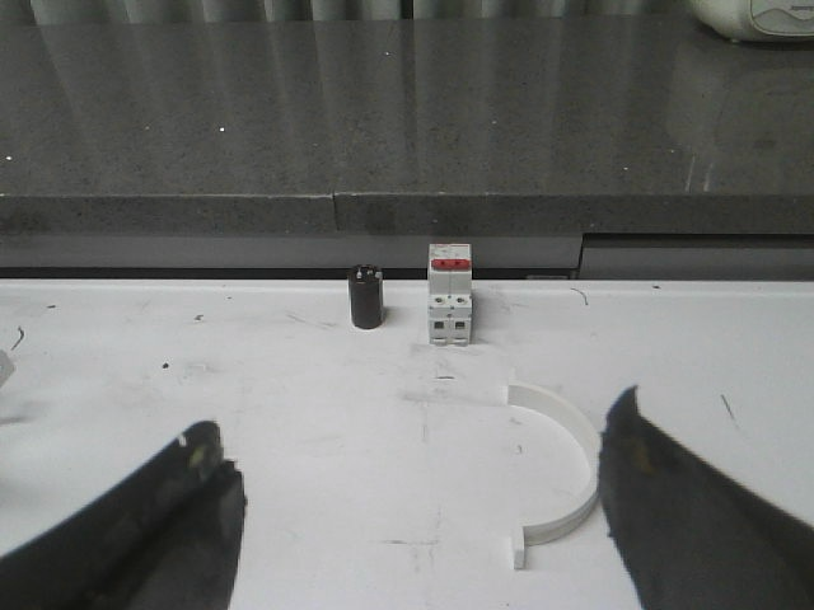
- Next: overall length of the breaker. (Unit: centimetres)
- 8.2 centimetres.
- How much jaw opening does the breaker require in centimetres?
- 3.4 centimetres.
